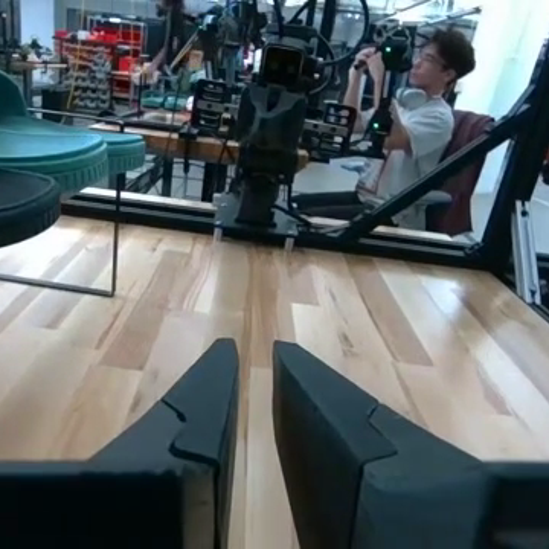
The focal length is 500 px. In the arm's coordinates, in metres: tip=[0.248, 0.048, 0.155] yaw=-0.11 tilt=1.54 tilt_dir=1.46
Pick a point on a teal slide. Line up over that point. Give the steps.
Teal slide: pixel (66, 157)
Spot straight below the gripper: below the picture
Error right in the picture: about -0.106 m
Error up in the picture: about 0.213 m
Picture right, in the arm's axes = (cos(yaw), sin(yaw)) = (cos(-0.11), sin(-0.11)) = (0.994, -0.110)
Picture up, in the arm's axes = (-sin(yaw), cos(yaw)) = (0.110, 0.994)
Move = error right * picture right + error up * picture up = -0.106 * (0.994, -0.110) + 0.213 * (0.110, 0.994) = (-0.082, 0.223) m
New position = tip + move = (0.248, 0.048) + (-0.082, 0.223) = (0.166, 0.271) m
Distance to move = sqrt((-0.082)^2 + 0.223^2) = 0.238 m
Lined up already (within 0.02 m)? 0.238 >= 0.02, so no
